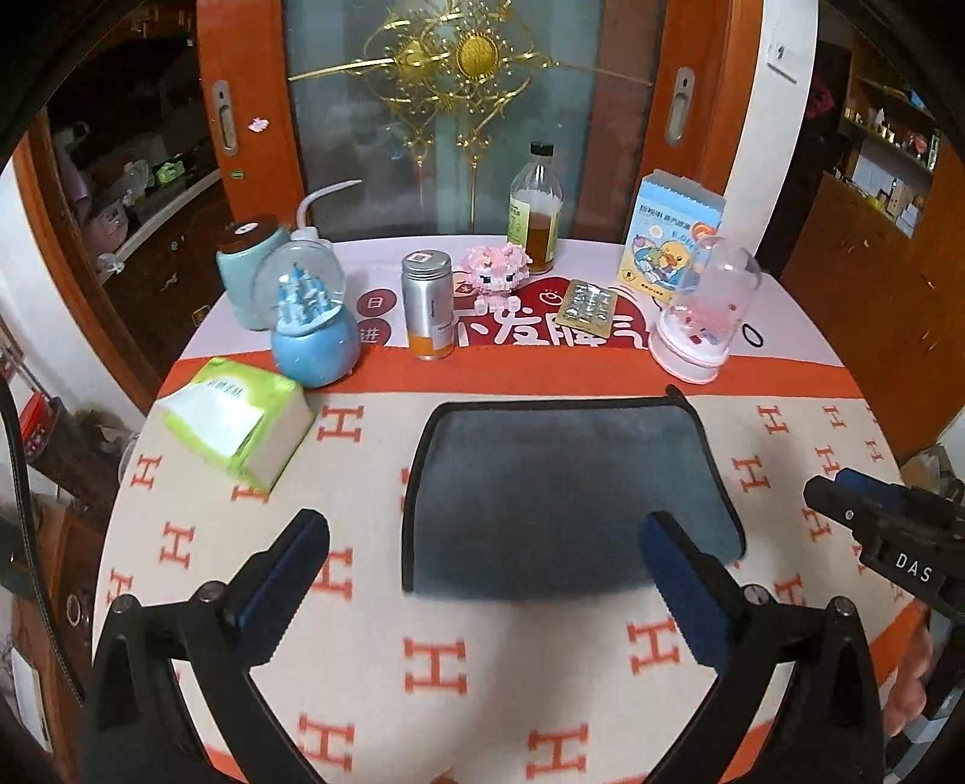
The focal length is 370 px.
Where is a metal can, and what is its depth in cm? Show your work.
Location: (429, 305)
Edges: (403, 306), (453, 302)
Apparent size = sqrt((453 - 403)^2 + (306 - 302)^2) = 50 px
Physical size ≈ 5.0 cm
Distance from the camera = focal length * physical size / apparent size = 370 * 5.0 / 50 = 37.0 cm
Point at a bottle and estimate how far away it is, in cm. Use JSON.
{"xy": [537, 208], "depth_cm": 44.3}
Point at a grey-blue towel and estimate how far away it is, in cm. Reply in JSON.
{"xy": [567, 495], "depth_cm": 30.4}
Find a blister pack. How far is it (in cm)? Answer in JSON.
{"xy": [588, 308], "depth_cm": 47.5}
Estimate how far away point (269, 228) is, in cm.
37.3
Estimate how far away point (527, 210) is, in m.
0.444
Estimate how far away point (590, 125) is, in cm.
48.9
